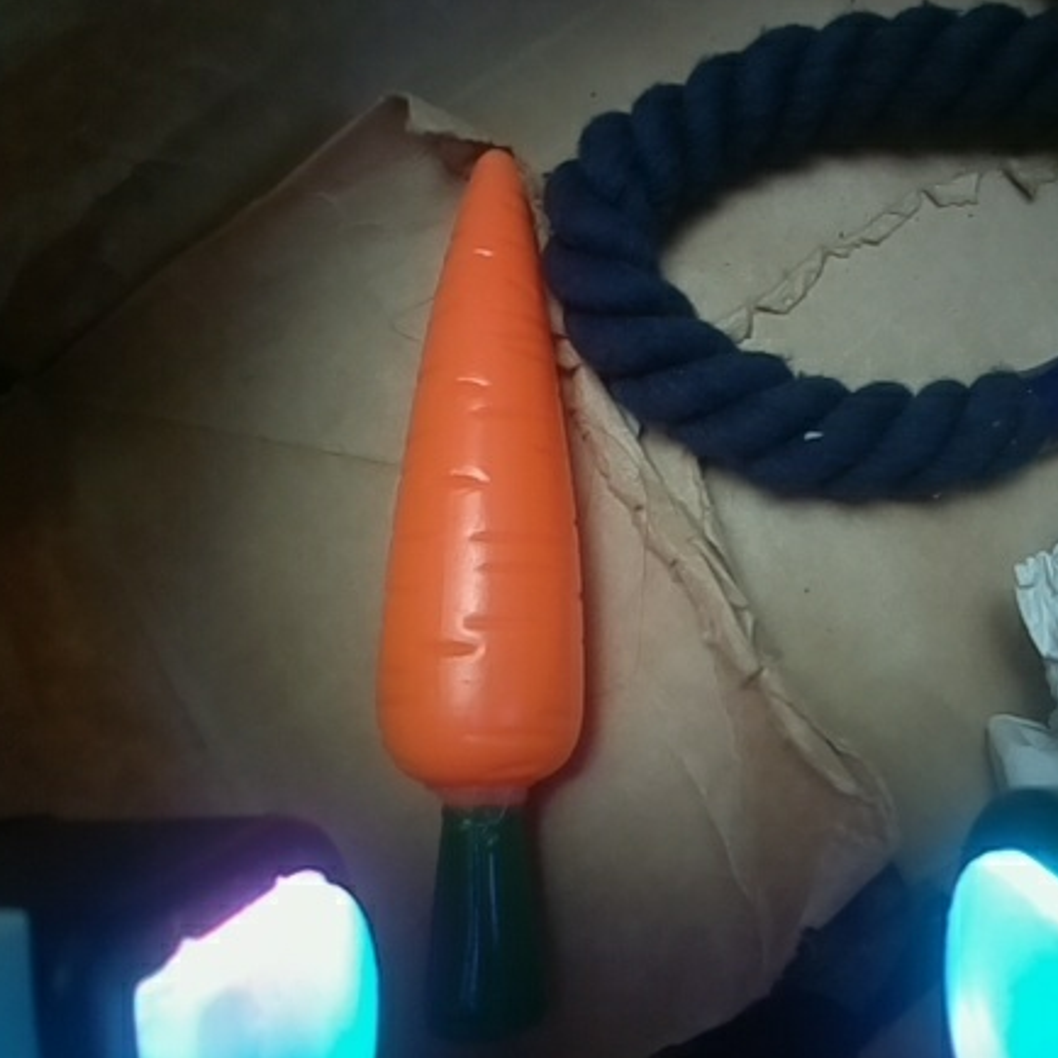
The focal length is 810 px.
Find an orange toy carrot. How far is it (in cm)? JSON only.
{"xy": [481, 635], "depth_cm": 11.6}
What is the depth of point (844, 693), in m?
0.131
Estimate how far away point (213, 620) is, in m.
0.148
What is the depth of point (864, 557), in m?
0.134
